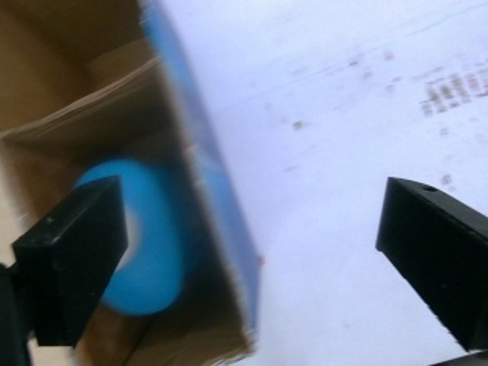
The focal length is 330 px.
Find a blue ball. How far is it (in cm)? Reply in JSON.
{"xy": [144, 235], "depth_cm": 17.0}
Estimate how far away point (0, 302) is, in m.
0.057
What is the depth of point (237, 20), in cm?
31.5
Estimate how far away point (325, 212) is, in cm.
31.5
